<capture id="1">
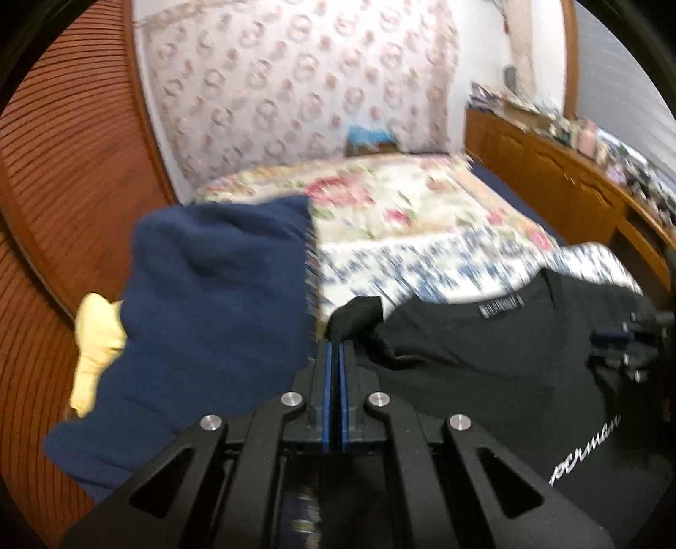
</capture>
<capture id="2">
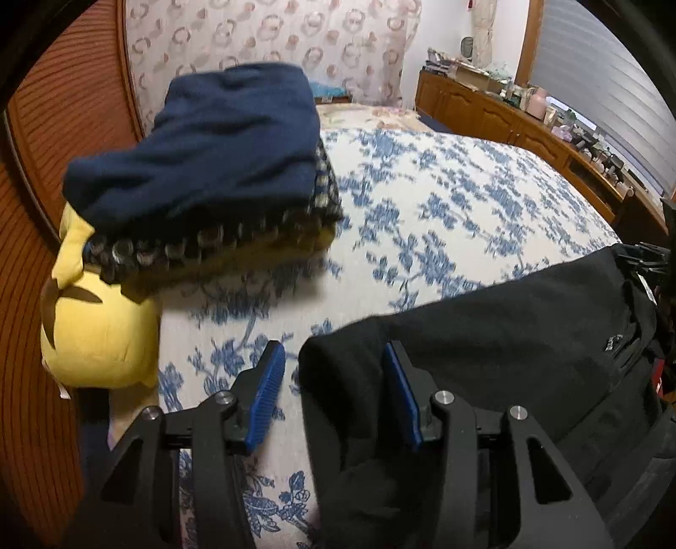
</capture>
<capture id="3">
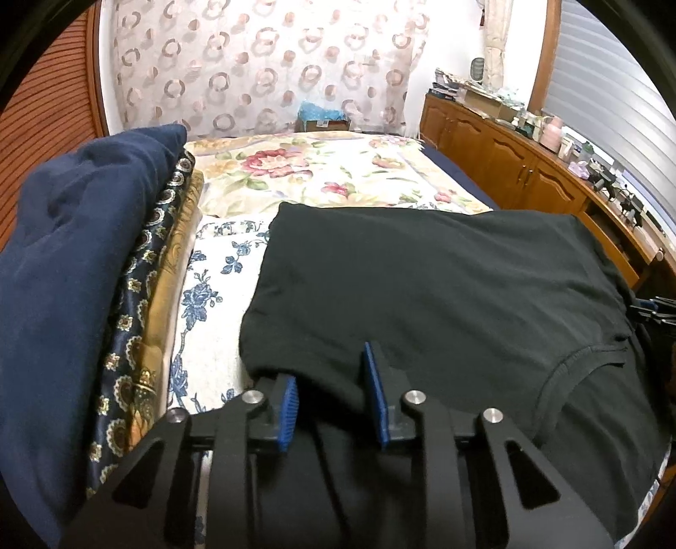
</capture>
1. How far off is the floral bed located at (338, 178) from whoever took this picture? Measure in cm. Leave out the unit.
82.5
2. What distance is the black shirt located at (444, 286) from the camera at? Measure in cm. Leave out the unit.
15.9
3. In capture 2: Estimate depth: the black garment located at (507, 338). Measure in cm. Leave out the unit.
12.7
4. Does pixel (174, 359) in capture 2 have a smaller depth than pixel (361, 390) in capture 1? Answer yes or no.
no
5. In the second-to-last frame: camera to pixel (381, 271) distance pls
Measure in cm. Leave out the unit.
16.9
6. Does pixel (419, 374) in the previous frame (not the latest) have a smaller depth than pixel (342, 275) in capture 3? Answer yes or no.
yes
